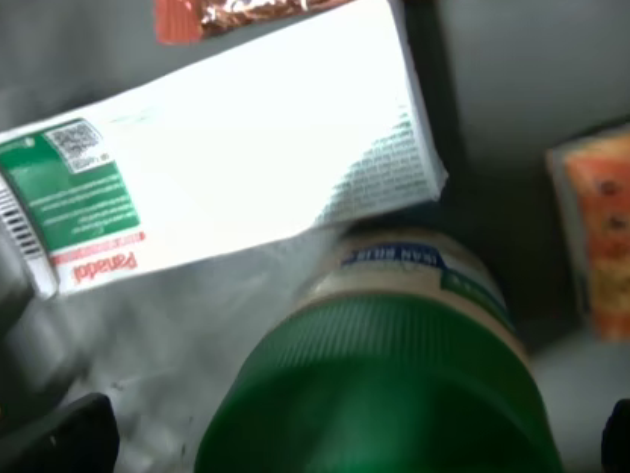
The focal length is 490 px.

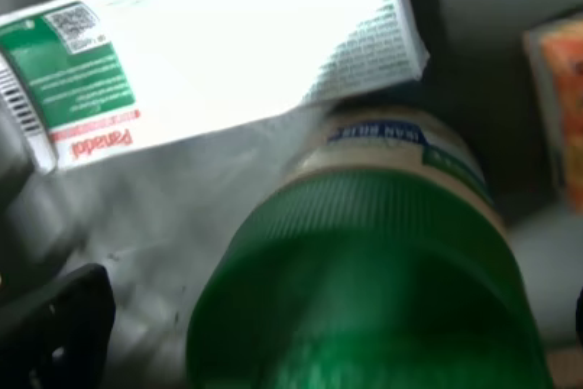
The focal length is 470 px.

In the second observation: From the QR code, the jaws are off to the right as seen in the photo.
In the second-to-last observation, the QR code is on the left.
